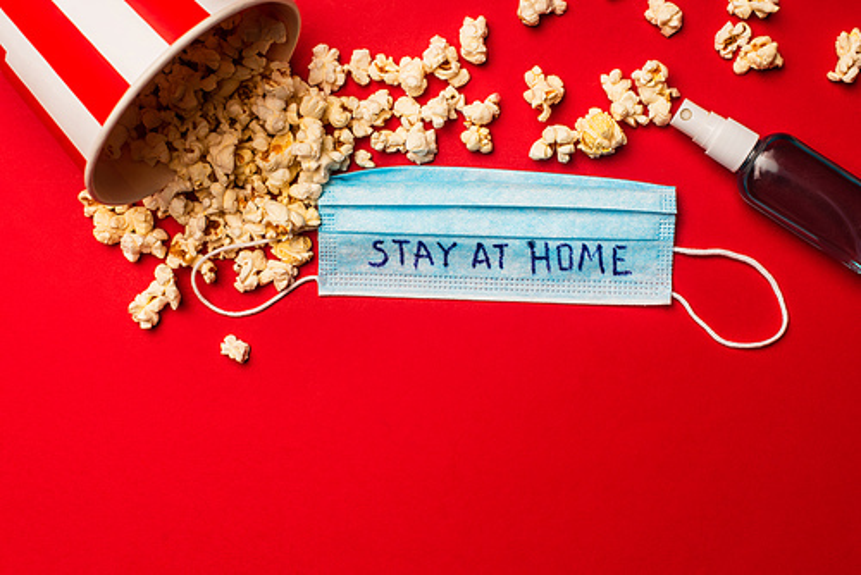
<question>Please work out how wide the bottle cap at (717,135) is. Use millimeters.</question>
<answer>Close to 18 millimeters.</answer>
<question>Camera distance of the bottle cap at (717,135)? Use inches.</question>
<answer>Roughly 21.2 inches.</answer>
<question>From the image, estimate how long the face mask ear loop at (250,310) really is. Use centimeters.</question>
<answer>I'd say 6.2 centimeters.</answer>
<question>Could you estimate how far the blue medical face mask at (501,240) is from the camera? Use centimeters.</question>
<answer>It's roughly 56.6 centimeters from the lens.</answer>
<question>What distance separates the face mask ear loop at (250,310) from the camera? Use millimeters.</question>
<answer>I'd say 581 millimeters.</answer>
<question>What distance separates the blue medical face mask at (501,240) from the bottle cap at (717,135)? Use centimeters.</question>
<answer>11.3 centimeters or so.</answer>
